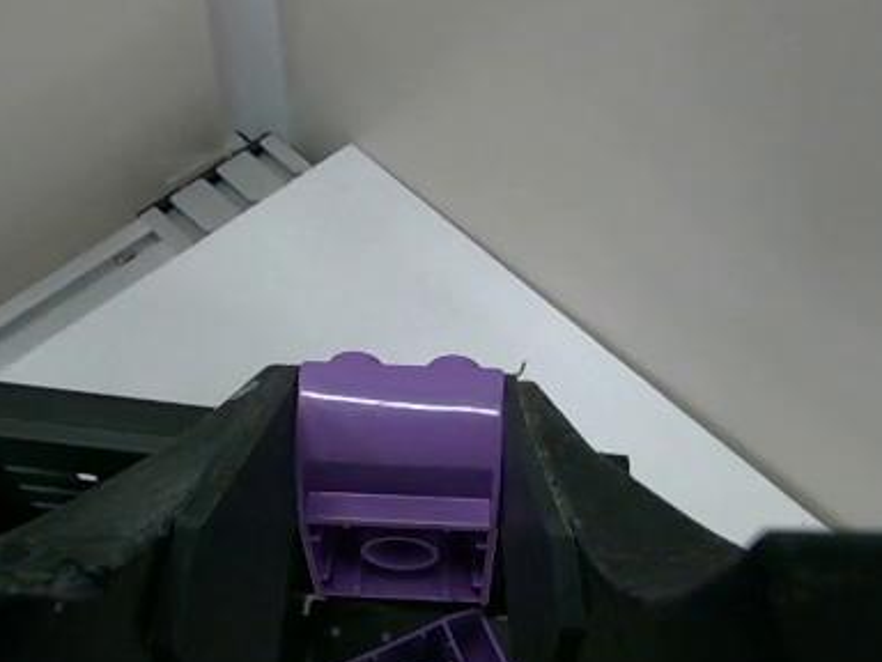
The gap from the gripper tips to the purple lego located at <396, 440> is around 0.014 m.
